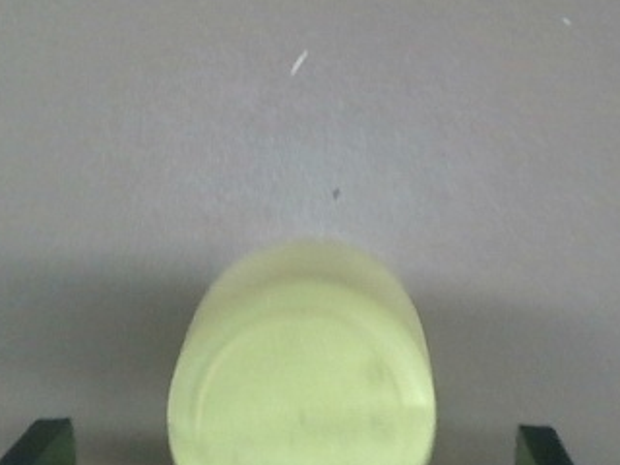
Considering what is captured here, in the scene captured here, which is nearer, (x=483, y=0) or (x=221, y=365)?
(x=221, y=365)

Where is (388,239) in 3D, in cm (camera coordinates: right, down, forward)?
(2.5, 0.2, 24.1)

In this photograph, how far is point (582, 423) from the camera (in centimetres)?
24.0

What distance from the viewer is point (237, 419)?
0.15 m

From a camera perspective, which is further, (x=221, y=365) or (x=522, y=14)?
(x=522, y=14)

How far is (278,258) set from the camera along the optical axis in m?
0.24

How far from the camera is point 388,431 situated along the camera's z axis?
154 mm

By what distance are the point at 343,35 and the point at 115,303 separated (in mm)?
113

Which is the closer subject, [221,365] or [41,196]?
[221,365]

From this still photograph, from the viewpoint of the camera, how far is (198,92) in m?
0.24

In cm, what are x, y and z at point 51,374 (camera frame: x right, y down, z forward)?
(-8.0, 4.4, 24.0)

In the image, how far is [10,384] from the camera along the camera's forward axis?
9.46 inches

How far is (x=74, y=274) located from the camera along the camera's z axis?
241 mm

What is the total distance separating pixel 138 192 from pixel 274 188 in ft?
0.14

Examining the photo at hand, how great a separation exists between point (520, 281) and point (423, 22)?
0.299ft

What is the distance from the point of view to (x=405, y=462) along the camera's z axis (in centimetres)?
15.5

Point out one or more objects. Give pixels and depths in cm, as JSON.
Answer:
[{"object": "yellow cup", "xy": [303, 394], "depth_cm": 15.4}]

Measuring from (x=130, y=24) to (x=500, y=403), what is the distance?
17.1 centimetres
